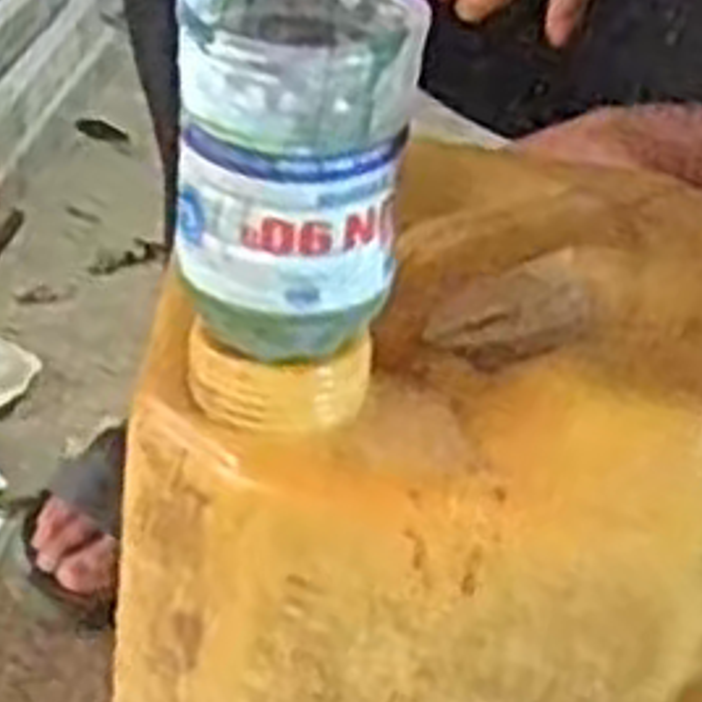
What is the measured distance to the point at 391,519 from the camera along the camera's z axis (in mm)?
554

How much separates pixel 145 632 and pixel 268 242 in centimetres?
18.2

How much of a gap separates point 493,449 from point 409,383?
1.73 inches

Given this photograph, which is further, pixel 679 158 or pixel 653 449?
pixel 679 158

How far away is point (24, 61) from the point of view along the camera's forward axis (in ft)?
4.12

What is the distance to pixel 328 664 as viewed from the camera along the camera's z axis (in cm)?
58.4

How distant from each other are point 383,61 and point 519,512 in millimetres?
158

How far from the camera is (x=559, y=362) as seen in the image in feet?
1.92

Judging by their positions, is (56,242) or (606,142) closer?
(606,142)

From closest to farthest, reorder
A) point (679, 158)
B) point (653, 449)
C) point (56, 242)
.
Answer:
point (653, 449), point (679, 158), point (56, 242)

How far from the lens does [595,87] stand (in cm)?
98.5

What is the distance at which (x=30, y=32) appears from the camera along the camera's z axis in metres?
1.27

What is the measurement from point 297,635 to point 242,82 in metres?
0.20

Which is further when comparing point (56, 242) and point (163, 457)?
point (56, 242)

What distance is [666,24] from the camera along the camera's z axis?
0.98 metres

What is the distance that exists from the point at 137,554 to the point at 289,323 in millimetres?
127

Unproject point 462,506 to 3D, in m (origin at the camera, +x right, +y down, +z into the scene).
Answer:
(0.037, 0.052, 0.553)

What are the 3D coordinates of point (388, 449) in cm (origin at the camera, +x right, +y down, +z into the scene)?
(1.3, 3.3, 56.7)

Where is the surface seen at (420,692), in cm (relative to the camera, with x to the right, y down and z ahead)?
(2.5, 12.2, 59.1)

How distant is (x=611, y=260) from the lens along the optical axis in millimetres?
676

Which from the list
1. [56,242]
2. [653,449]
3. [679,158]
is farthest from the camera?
[56,242]

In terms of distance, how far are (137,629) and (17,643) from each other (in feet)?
1.20

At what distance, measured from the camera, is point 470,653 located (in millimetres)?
582
